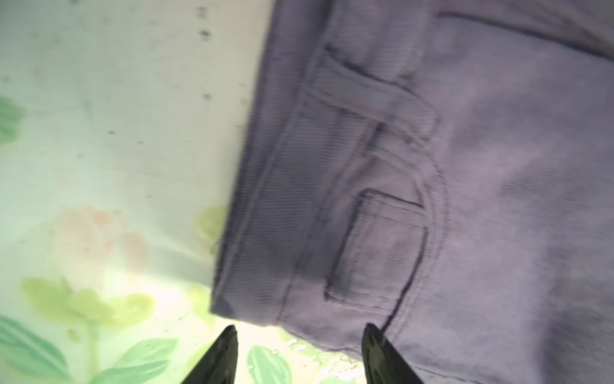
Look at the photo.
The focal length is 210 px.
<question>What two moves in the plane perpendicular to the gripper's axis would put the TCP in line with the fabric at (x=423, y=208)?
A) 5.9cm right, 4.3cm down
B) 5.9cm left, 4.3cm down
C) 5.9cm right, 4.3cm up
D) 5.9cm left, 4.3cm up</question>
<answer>C)</answer>
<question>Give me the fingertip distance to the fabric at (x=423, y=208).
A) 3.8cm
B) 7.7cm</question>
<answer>B)</answer>
